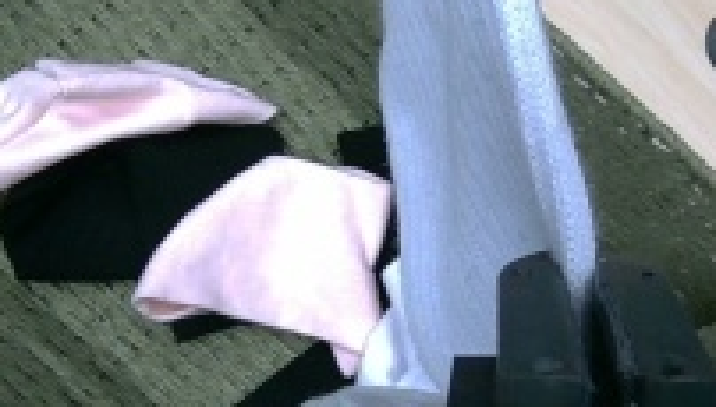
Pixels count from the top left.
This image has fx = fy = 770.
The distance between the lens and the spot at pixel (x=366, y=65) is 40.5 cm.
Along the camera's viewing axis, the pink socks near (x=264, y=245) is 36.1 cm out.
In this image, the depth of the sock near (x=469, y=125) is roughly 14.1 cm.
